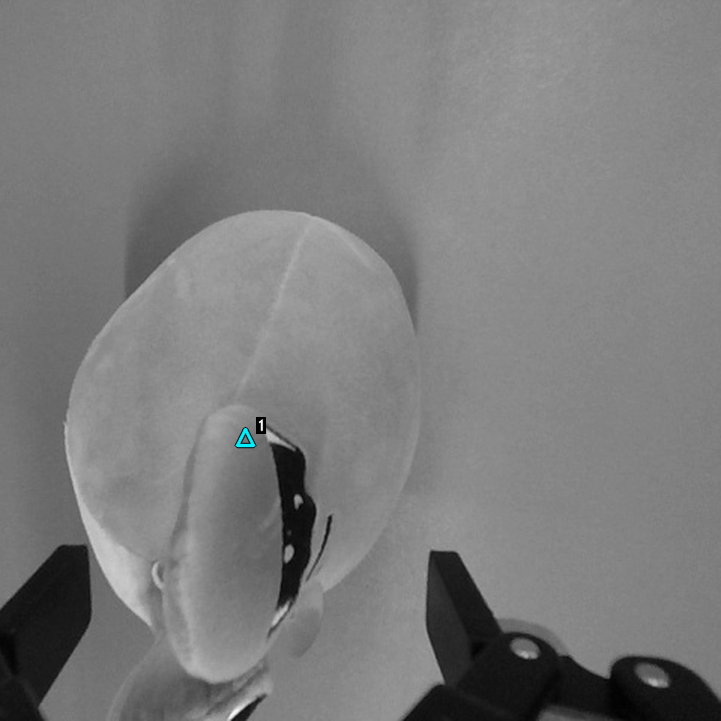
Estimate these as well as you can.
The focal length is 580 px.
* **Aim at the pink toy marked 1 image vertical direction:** up
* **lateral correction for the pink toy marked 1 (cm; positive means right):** -0.1
